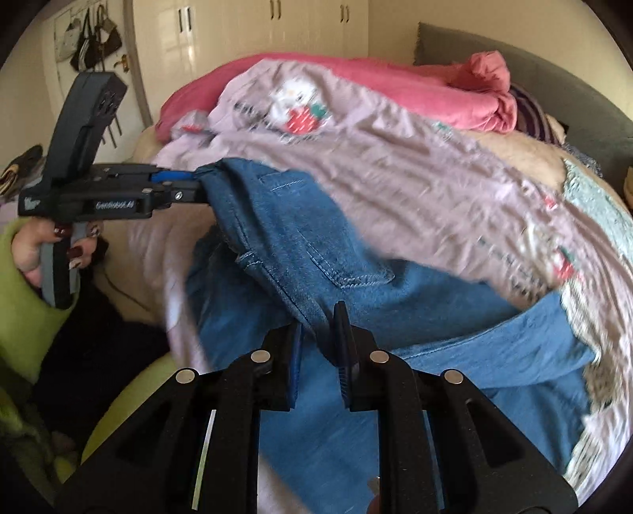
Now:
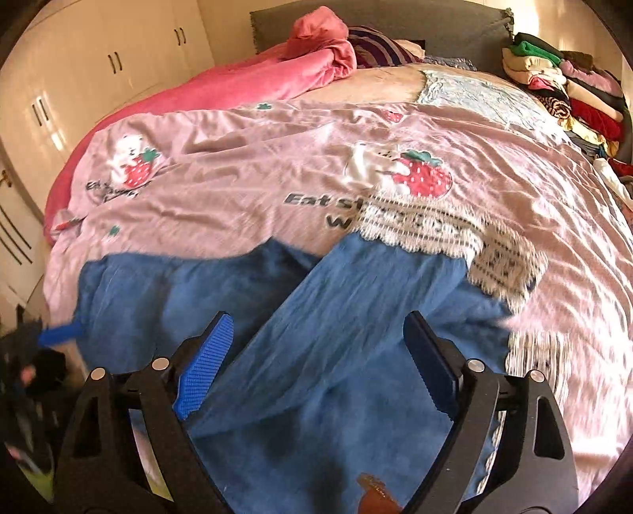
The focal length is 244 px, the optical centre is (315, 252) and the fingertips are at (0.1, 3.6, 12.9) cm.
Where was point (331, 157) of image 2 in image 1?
[510, 219]
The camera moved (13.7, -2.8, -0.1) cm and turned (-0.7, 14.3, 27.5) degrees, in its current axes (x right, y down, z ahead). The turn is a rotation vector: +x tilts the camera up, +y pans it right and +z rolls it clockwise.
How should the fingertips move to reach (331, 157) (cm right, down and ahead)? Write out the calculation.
Same point in image 1: (510, 219)
Lens distortion: too large to triangulate
Depth ≈ 33.4 cm
Right of the camera ≈ 2.3 cm
Down from the camera ≈ -13.7 cm
Offset = (right, down, depth) - fingertips = (2.3, -13.7, 33.4) - (0.1, 3.6, 12.9) = (2.2, -17.3, 20.5) cm
Between the fingers? no
